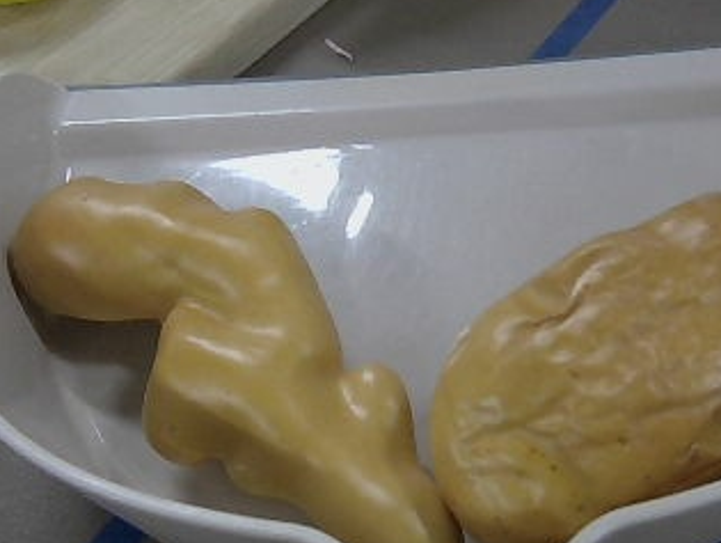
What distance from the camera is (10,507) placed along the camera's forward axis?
250mm

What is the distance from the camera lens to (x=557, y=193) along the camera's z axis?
270 millimetres

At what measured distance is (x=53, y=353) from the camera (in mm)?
246

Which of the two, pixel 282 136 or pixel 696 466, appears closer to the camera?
pixel 696 466

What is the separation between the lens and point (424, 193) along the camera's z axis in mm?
273

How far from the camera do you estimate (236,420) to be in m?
0.205

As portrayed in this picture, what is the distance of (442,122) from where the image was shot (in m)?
0.280

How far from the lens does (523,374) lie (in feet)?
0.642

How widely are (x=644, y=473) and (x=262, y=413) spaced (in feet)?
0.236

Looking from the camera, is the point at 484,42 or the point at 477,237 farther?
the point at 484,42

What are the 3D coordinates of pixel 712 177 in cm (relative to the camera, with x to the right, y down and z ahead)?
(9.0, -2.4, 26.9)

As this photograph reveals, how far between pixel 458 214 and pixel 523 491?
0.321 feet

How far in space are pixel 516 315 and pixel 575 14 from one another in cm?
18.1

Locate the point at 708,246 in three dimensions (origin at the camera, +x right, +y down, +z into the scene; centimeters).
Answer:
(6.9, -0.5, 20.9)

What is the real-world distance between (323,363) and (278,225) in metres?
0.035

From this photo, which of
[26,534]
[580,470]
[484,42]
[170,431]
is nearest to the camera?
[580,470]

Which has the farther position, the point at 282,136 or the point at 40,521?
the point at 282,136

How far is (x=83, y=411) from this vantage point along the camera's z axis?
0.793 ft

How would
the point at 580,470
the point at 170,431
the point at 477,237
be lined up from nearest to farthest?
the point at 580,470 < the point at 170,431 < the point at 477,237

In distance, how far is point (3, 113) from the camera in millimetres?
259

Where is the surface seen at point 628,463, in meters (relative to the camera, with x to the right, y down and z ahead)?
(0.048, 0.034, 0.187)

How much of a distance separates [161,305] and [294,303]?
0.031 metres

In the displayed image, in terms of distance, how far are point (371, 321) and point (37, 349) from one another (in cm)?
7.7
